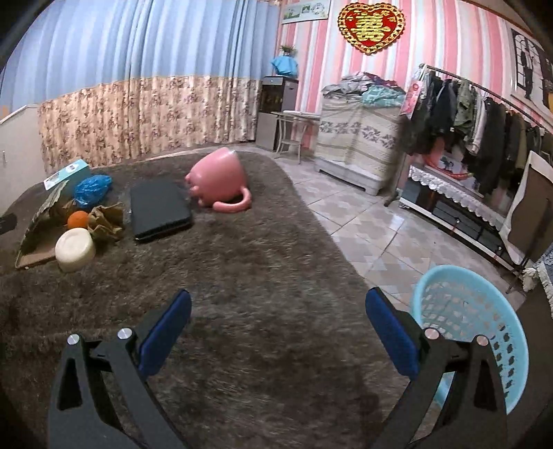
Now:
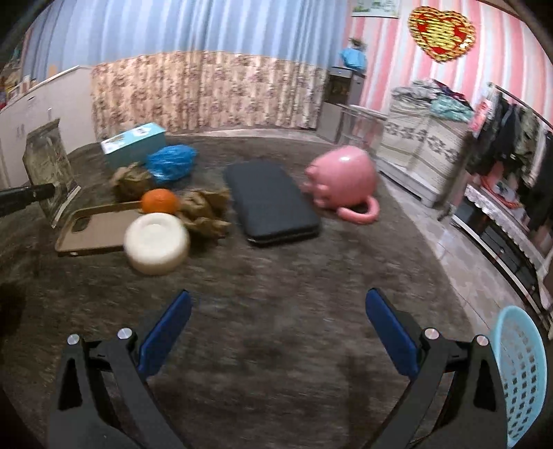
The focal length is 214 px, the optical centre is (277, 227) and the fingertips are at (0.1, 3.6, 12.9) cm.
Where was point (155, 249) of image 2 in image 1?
[71, 252]
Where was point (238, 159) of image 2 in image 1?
[144, 179]
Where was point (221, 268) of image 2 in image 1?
[112, 260]
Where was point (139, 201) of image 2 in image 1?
[68, 223]
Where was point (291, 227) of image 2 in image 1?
[165, 223]
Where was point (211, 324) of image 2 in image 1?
[100, 297]
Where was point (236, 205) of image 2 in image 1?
[131, 215]
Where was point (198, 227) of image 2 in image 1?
[96, 232]
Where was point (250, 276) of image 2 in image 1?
[130, 264]
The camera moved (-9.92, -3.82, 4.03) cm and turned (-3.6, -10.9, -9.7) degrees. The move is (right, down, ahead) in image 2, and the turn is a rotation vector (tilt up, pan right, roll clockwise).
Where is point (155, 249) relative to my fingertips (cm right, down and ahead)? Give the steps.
In image 1: (71, 252)
Lens distortion: too large to triangulate
Estimated depth: about 15.6 cm
Right of the camera: about -10.2 cm
Down from the camera: about 1.8 cm
Offset = (right, down, depth) - fingertips = (-10.2, 1.8, 15.6) - (0.1, 3.6, 12.9) = (-10.3, -1.8, 2.7) cm
Between the fingers? no
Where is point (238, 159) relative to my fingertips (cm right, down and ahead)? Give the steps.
In image 1: (144, 179)
Lens distortion: too large to triangulate
Estimated depth: about 33.2 cm
Right of the camera: about -6.2 cm
Down from the camera: about -11.1 cm
Offset = (right, down, depth) - fingertips = (-6.2, -11.1, 33.2) - (0.1, 3.6, 12.9) = (-6.3, -14.7, 20.3) cm
Between the fingers? no
